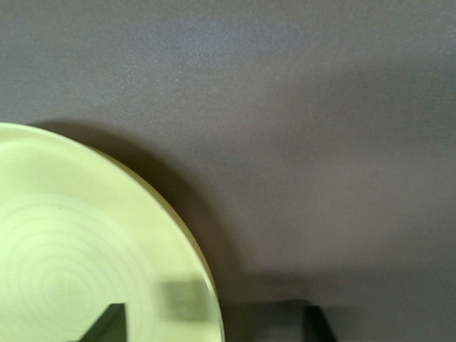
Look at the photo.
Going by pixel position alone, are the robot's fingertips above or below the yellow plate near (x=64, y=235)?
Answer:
Below.
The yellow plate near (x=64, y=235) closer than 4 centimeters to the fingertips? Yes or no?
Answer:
No.
